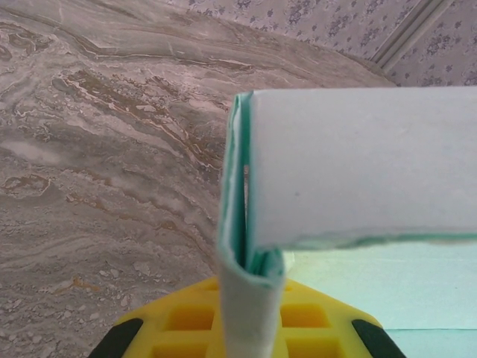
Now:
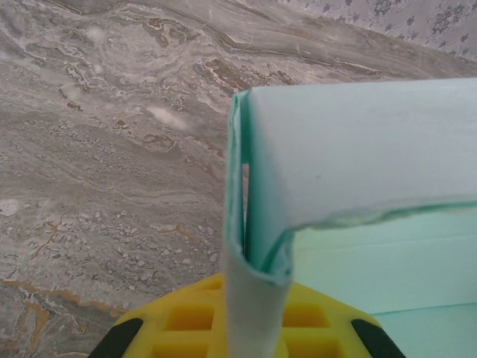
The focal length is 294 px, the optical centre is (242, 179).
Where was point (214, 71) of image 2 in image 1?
[81, 86]
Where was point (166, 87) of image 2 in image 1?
[22, 113]
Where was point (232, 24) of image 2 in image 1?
[91, 25]
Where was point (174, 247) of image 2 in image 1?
[76, 306]
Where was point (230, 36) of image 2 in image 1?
[92, 40]
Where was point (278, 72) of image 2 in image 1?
[154, 78]
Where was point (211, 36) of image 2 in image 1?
[68, 42]
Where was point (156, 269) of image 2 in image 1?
[58, 339]
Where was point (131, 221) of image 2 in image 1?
[11, 292]
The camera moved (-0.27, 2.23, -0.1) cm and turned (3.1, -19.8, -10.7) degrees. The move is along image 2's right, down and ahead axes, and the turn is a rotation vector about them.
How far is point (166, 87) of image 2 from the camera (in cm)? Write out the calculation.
Match in image 1: (22, 113)
Lens distortion: small
Corrected for the turn = (22, 113) rotated by (-3.1, 19.8, 10.7) degrees = (164, 114)
Shift in y = 114 - 87 = 27 px
Pixels from centre = 114 - 179 = -65 px
Depth = (focal length · move down - pixels from centre · move ahead) / shift = (294 · 2.23 - (-65) · (-0.1)) / 27 = (655.62 - 6.5) / 27 = 649.12 / 27 = 24.0 cm
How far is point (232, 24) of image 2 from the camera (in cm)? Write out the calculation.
Match in image 1: (91, 25)
Lens distortion: small
Corrected for the turn = (91, 25) rotated by (-3.1, 19.8, 10.7) degrees = (231, 44)
Shift in y = 44 - 24 = 20 px
Pixels from centre = 44 - 179 = -135 px
Depth = (focal length · move down - pixels from centre · move ahead) / shift = (294 · 2.23 - (-135) · (-0.1)) / 20 = (655.62 - 13.5) / 20 = 642.12 / 20 = 32.1 cm
